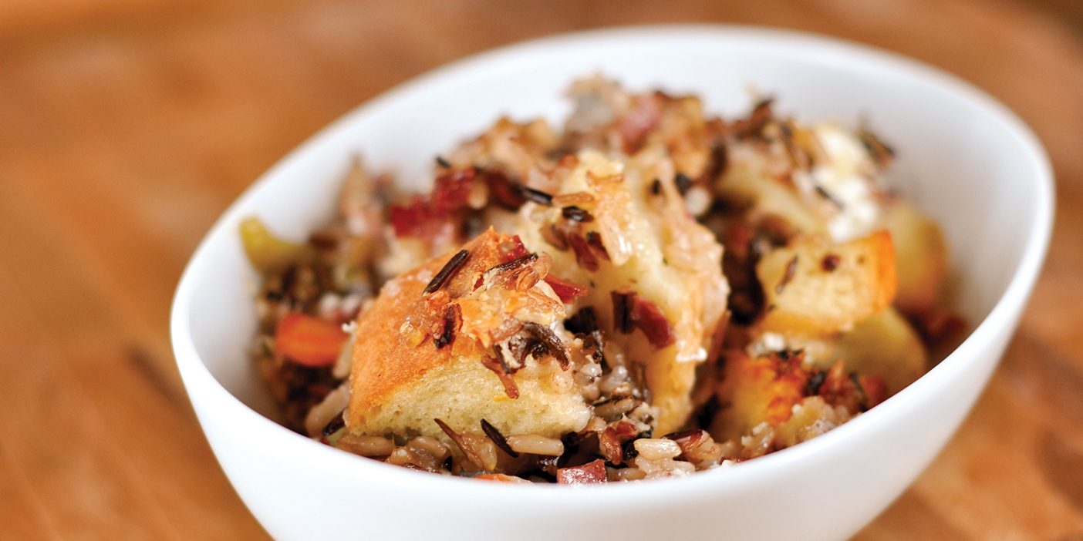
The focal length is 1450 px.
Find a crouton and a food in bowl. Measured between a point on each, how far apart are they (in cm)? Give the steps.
Crouton: pixel (466, 348), depth ≈ 19.8 cm
Food in bowl: pixel (605, 294), depth ≈ 21.6 cm
Difference across the image ≈ 2.1 cm
Depth difference = 21.6 − 19.8 = 1.8 cm
Straight-line distance = √(difference across the image² + depth difference²) = √(2.1² + 1.8²) = 2.8 cm
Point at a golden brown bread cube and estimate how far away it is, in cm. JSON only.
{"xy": [638, 267], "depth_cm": 21.2}
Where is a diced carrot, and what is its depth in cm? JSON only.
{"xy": [308, 340], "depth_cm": 23.6}
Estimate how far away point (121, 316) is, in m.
0.29
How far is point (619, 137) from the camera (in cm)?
25.2
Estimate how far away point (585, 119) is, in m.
0.26
